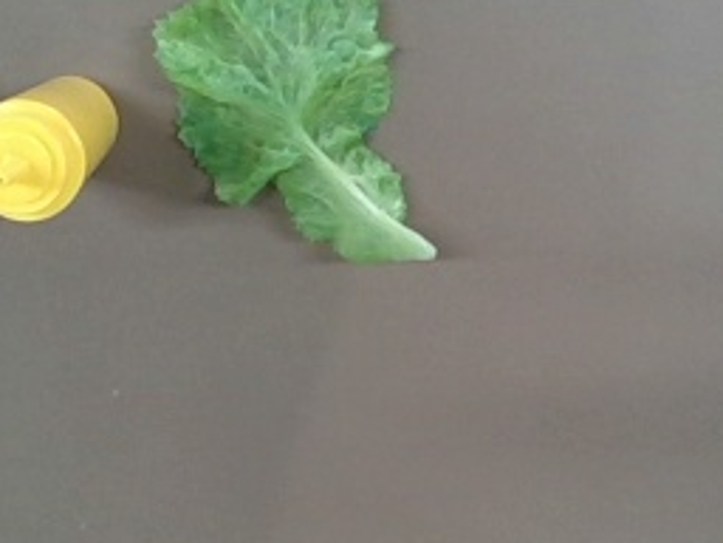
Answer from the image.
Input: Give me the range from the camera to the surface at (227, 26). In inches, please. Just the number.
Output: 21.2
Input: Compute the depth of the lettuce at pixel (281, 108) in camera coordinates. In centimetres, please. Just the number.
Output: 53.8
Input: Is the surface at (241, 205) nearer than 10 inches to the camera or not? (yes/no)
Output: no
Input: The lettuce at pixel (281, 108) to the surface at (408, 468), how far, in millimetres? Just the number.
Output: 212
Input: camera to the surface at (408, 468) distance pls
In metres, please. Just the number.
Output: 0.610
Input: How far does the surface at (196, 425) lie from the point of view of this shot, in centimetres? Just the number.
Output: 59.6
